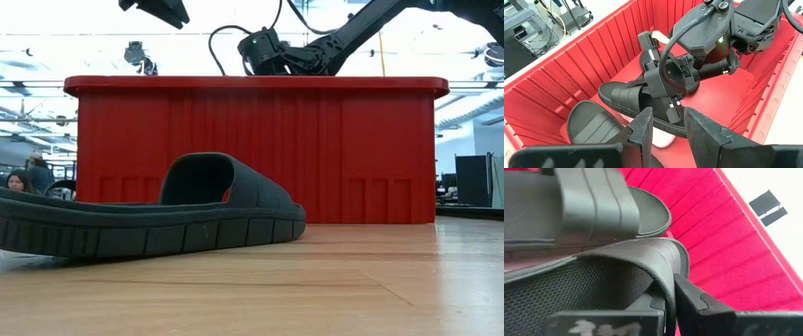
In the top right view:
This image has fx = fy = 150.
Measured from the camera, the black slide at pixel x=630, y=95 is 12.0 inches away.
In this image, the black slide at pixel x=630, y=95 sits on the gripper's left.
